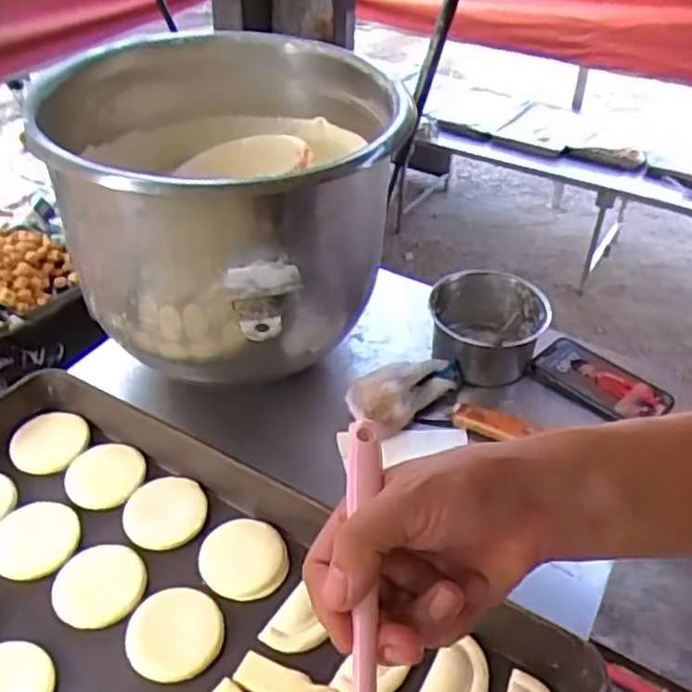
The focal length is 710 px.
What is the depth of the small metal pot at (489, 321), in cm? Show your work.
Opposite edges: (430, 314), (552, 314)
Actual size across the line of sight: about 14.0 cm
Apparent size = 552 - 430 = 122 px
Depth = focal length * actual size / apparent size = 710 * 14.0 / 122 = 81.5 cm
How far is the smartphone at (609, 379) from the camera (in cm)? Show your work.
Opposite edges: (541, 350), (659, 415)
Actual size across the line of sight: about 15.2 cm
Apparent size = sqrt((659 - 541)^2 + (415 - 350)^2) = 135 px
Depth = focal length * actual size / apparent size = 710 * 15.2 / 135 = 79.9 cm
